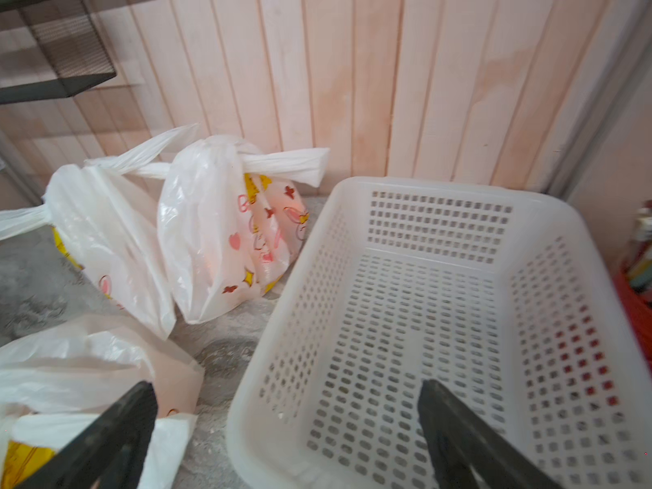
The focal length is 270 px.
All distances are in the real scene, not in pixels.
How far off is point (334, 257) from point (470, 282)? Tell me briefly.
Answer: Around 186 mm, point to point.
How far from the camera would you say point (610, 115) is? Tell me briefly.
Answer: 435 mm.
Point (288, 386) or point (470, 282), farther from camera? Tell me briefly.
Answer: Point (470, 282), by depth.
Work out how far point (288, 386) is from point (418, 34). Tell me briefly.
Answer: Roughly 473 mm in a straight line.
